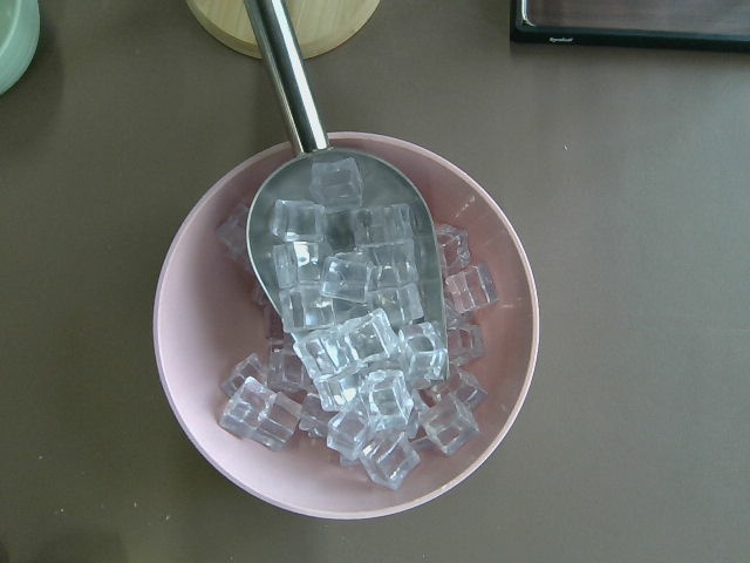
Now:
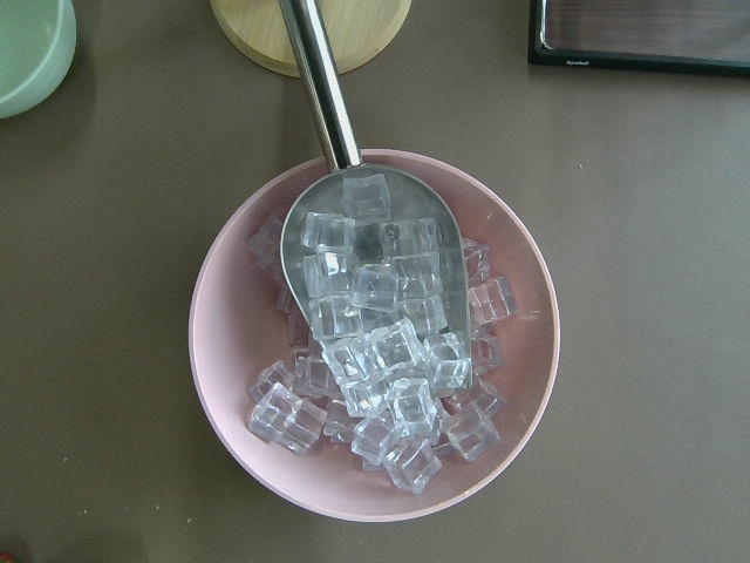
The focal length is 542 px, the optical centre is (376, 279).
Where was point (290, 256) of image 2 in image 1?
[258, 245]
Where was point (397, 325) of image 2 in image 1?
[370, 316]
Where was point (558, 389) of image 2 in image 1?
[544, 379]
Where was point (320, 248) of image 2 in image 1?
[288, 236]
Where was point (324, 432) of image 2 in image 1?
[299, 426]
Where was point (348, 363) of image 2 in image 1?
[320, 355]
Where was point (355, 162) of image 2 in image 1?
[321, 146]
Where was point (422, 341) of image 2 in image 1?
[397, 332]
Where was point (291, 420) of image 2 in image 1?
[263, 415]
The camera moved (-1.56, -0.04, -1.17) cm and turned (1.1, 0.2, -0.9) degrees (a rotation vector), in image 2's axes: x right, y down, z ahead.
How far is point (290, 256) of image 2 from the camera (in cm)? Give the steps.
Match in image 1: (258, 245)
Lens distortion: small
Corrected for the turn = (258, 245) rotated by (-1.1, -0.2, 0.9) degrees = (257, 254)
Parallax in x = 257 - 290 = -33 px
Pixels from centre = 257 - 376 = -119 px
Depth = (focal length * move right - pixels from centre * move ahead) / parallax = (542 * (-1.56) - (-119) * (-1.17)) / (-33) = (-845.52 - 139.23) / (-33) = -984.75 / (-33) = 29.8 cm
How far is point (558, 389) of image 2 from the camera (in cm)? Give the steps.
Match in image 1: (544, 379)
Lens distortion: small
Corrected for the turn = (544, 379) rotated by (-1.1, -0.2, 0.9) degrees = (541, 392)
Parallax in x = 541 - 558 = -17 px
Pixels from centre = 541 - 376 = 165 px
Depth = (focal length * move right - pixels from centre * move ahead) / parallax = (542 * (-1.56) - 165 * (-1.17)) / (-17) = (-845.52 - (-193.05)) / (-17) = -652.47 / (-17) = 38.4 cm
